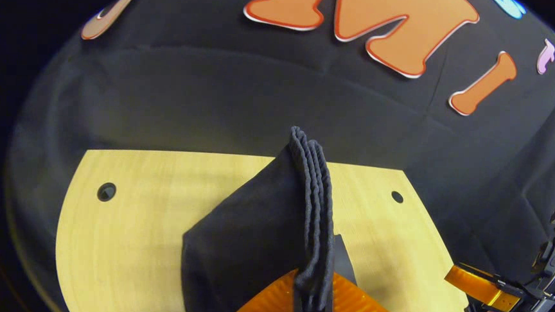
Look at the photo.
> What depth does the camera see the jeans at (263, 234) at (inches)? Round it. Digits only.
7
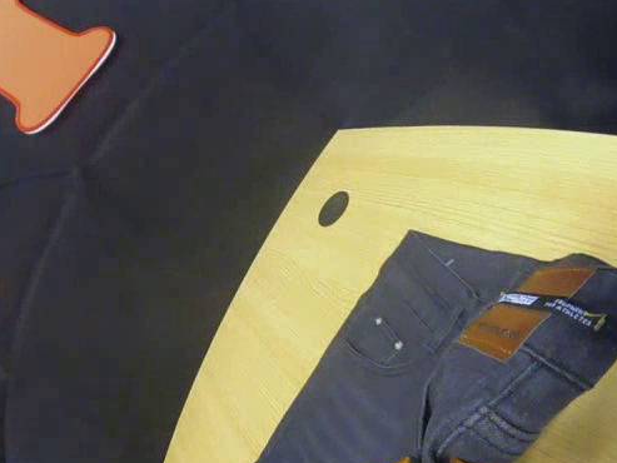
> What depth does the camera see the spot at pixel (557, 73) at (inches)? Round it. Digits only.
21
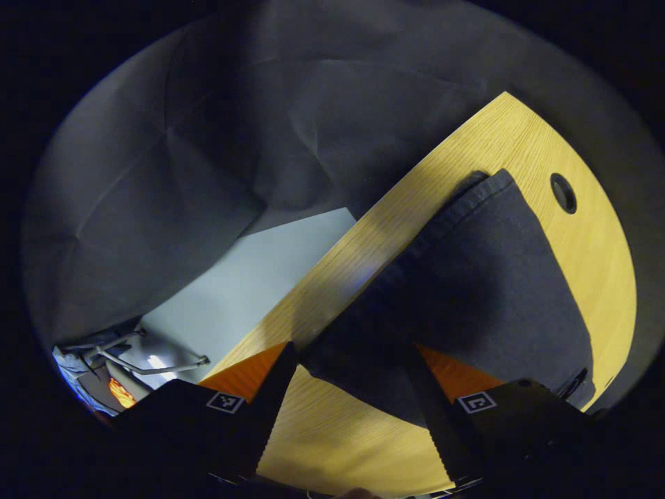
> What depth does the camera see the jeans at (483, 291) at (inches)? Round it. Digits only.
5
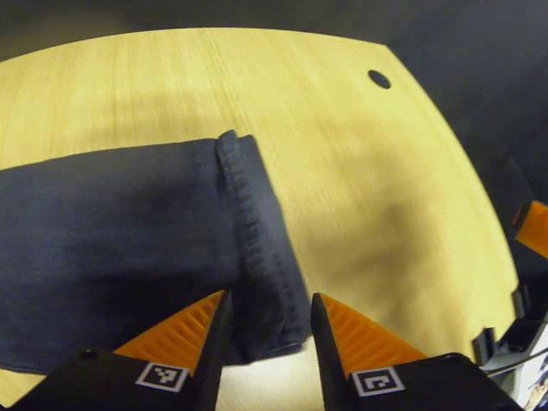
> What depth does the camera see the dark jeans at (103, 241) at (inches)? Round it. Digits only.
7
